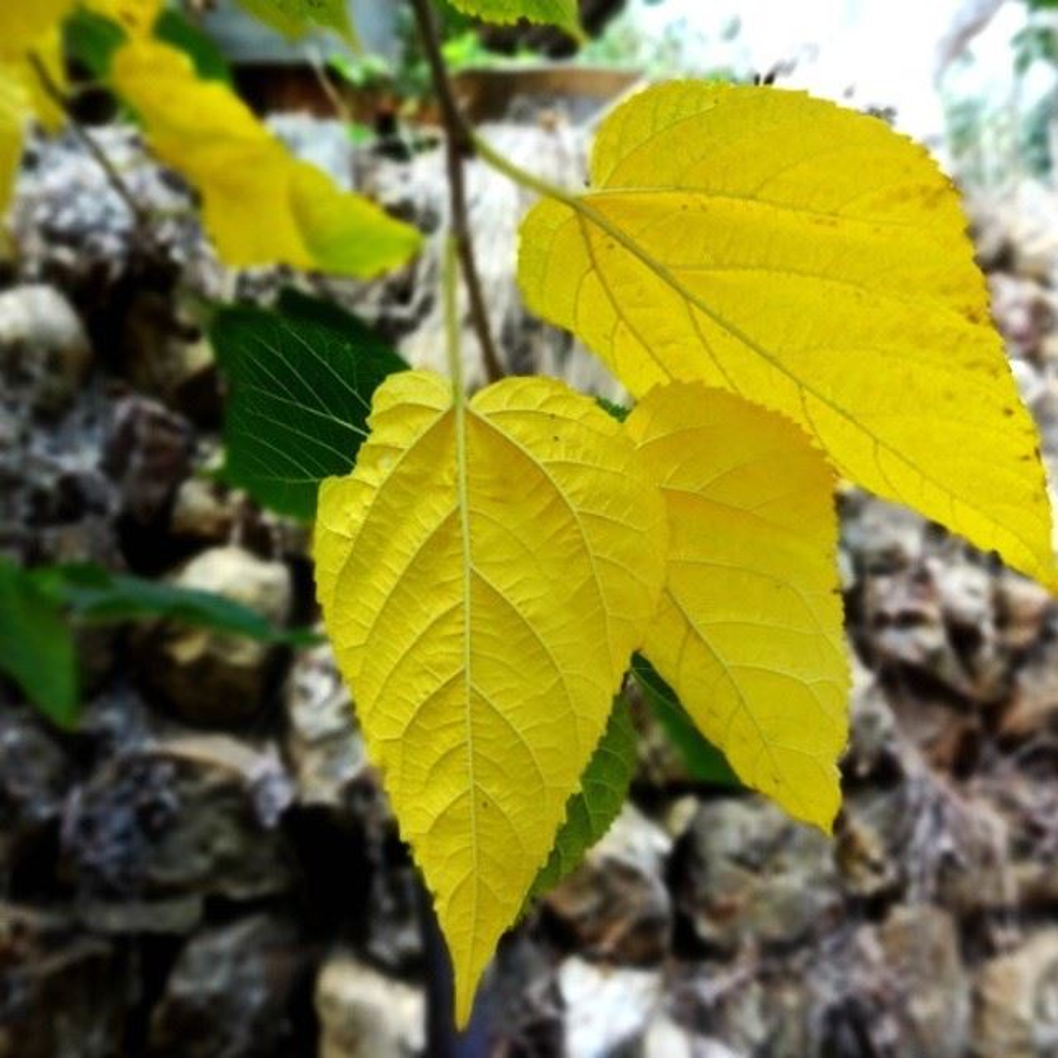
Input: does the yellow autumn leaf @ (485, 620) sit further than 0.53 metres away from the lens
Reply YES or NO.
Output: NO
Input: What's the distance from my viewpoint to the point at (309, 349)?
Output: 0.346 metres
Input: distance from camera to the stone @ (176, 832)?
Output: 1.229 metres
